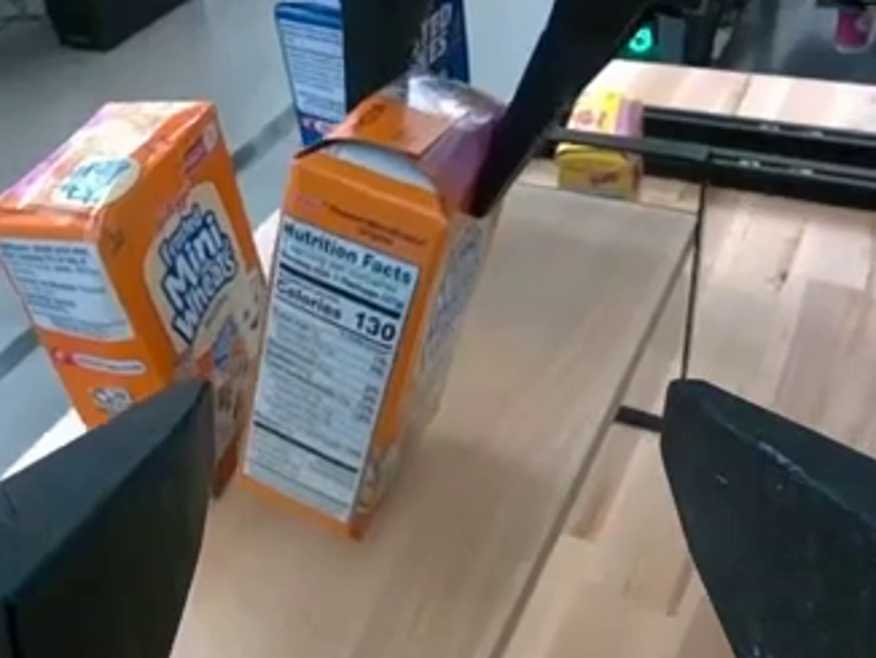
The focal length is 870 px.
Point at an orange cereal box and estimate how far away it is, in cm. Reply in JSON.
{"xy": [385, 237], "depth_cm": 20.2}
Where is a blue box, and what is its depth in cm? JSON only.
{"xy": [307, 17], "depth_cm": 33.7}
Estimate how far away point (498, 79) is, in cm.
265.0
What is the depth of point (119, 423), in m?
0.091
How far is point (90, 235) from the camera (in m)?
0.235
